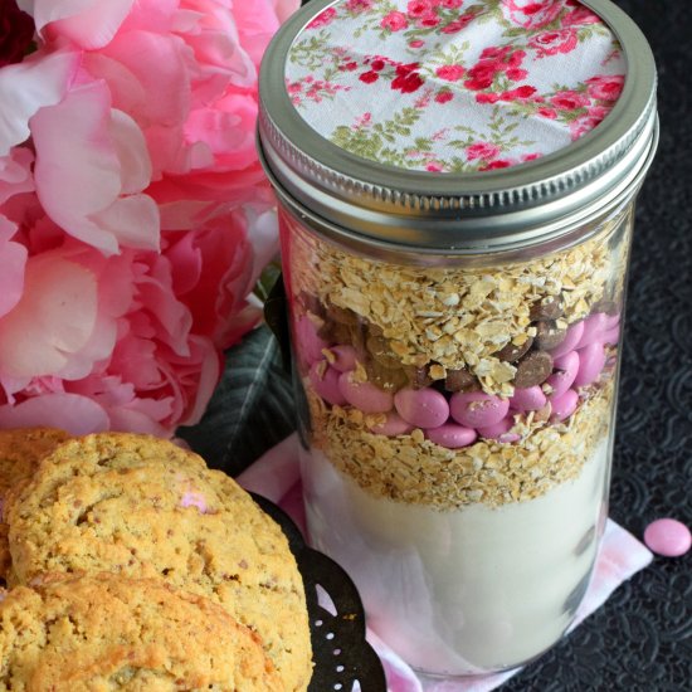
> Need to know how much deeper the green leaf at (245, 407) is than the peony petal at (92, 171). Use meters. A rough figure will do.
0.12 metres
> Distance between the pink m&m candy at (477, 409) and the peony petal at (92, 171) please
Use meters. A rough figure will do.
0.12 metres
> How much is the distance from the green leaf at (245, 407) to the spot at (479, 359), in meters? A rough figure will do.
0.15 metres
> The layered cookie mix at (461, 438) — depth, in meters? A rough figure will do.
0.48 metres
> How far off is the pink m&m candy at (477, 409) from whoever took this picture, in meters? A rough figure will do.
0.48 metres
> Please tell me the depth of the spot at (555, 167) as seen from the camera. Use meters. A rough figure will do.
0.44 metres
> Give an estimate of the distance between the layered cookie mix at (461, 438) and the spot at (524, 186). Use meters. A rough figure will do.
0.08 metres
